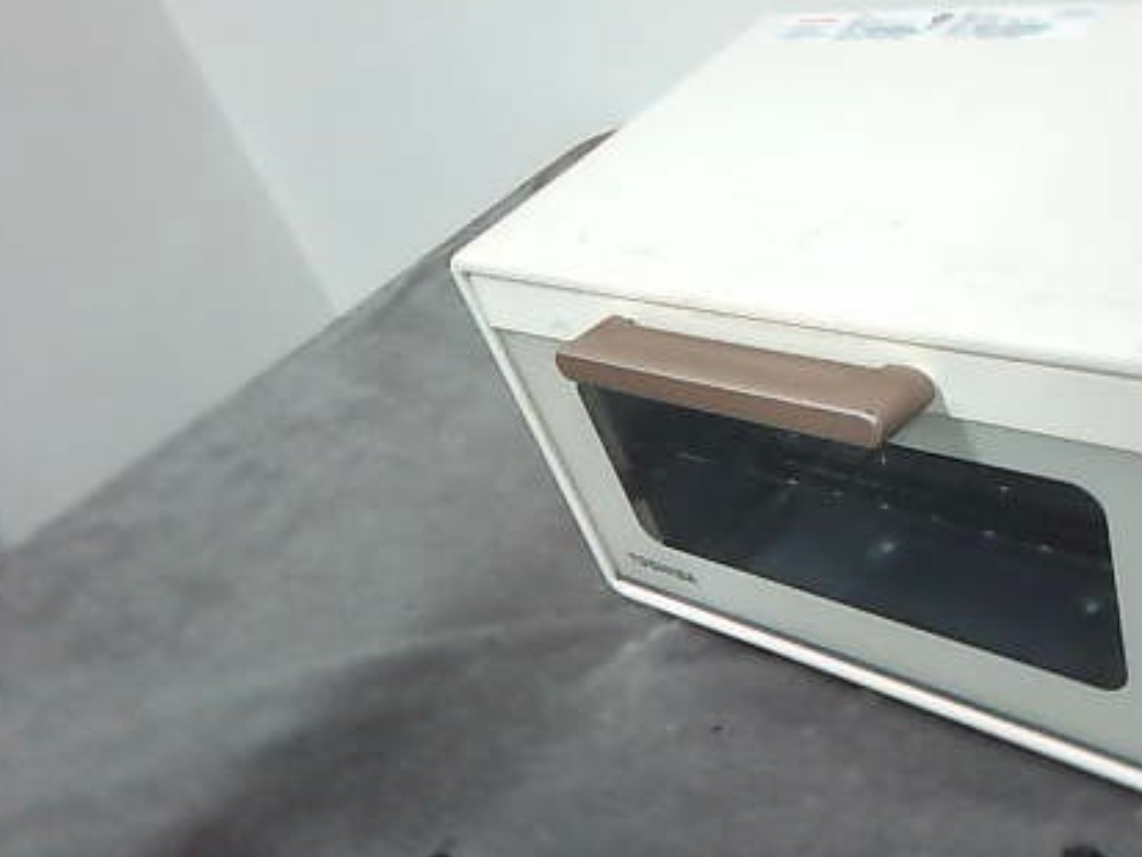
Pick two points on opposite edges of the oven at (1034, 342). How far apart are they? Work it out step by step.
True size ≈ 27.5 cm
Endpoints: (1034, 9), (1034, 747)
Size in pixels = 747 - 9 = 738 px
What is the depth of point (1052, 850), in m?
0.44
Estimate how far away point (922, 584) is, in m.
0.46
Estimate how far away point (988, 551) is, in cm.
42.6
